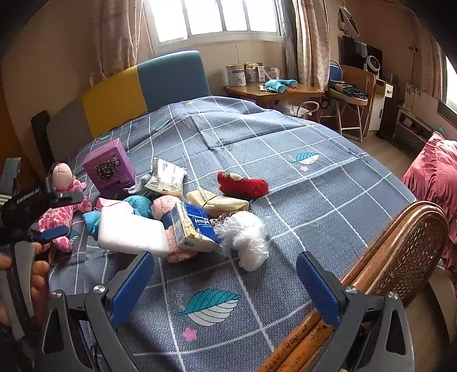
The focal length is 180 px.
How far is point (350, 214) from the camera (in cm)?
25.1
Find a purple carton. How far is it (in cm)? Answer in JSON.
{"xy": [107, 166], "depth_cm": 33.3}
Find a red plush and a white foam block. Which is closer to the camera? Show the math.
Red plush: pixel (234, 185), depth ~ 30.4 cm
White foam block: pixel (124, 233), depth ~ 18.5 cm
Depths: 18.5 < 30.4
Closer: white foam block
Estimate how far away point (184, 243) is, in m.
0.205
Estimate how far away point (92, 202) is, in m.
0.361
